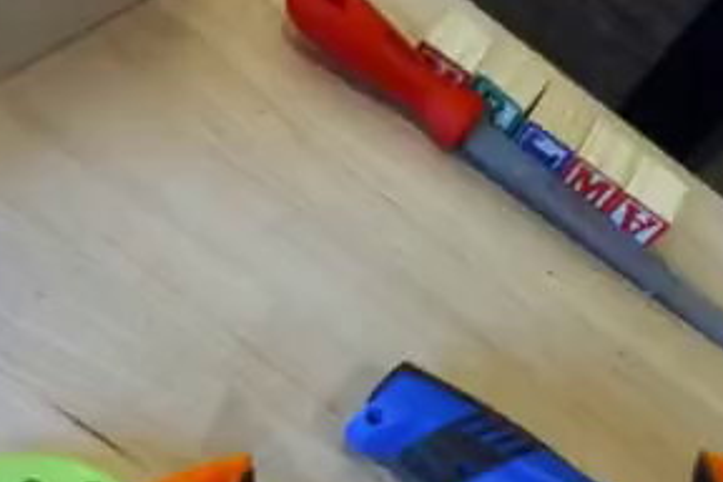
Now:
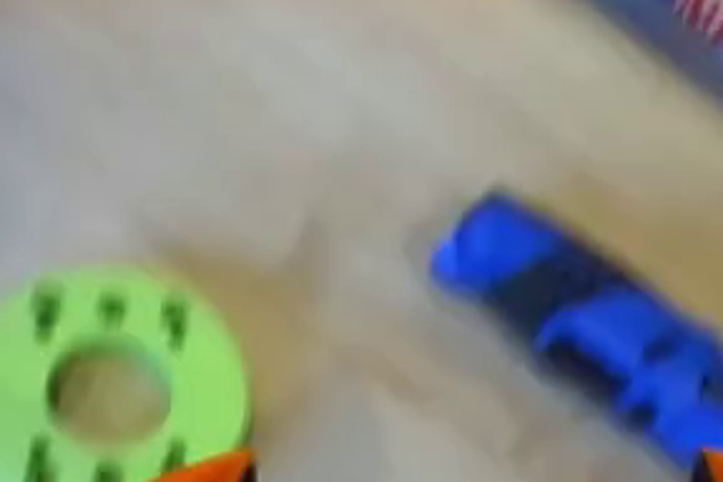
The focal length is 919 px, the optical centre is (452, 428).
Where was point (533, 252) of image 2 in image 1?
[442, 417]
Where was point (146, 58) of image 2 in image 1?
[70, 257]
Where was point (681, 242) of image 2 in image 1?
[581, 406]
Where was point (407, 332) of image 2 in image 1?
out of view
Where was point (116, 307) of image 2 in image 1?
out of view
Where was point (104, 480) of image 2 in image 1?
out of view
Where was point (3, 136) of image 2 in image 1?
out of view
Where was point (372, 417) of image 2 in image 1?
out of view
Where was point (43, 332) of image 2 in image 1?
out of view
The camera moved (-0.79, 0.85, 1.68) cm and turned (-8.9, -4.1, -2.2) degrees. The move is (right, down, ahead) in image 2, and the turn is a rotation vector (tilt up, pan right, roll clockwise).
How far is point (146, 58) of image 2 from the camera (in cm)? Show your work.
In image 1: (70, 257)
Lens distortion: small
Corrected for the turn = (70, 257) rotated by (8.9, 4.1, 2.2) degrees = (140, 97)
Shift in y = 97 - 58 = 39 px
Pixels from centre = 97 - 428 = -331 px
Depth = (focal length · move down - pixels from centre · move ahead) / shift = (919 · 0.85 - (-331) · 1.68) / 39 = (781.15 - (-556.08)) / 39 = 1337.23 / 39 = 34.3 cm
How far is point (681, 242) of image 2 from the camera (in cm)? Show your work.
In image 1: (581, 406)
Lens distortion: small
Corrected for the turn = (581, 406) rotated by (8.9, 4.1, 2.2) degrees = (655, 267)
Shift in x = 655 - 681 = -26 px
Pixels from centre = 655 - 452 = 203 px
Depth = (focal length · move right - pixels from centre · move ahead) / shift = (919 · (-0.79) - 203 · 1.68) / (-26) = (-726.01 - 341.04) / (-26) = -1067.05 / (-26) = 41.0 cm
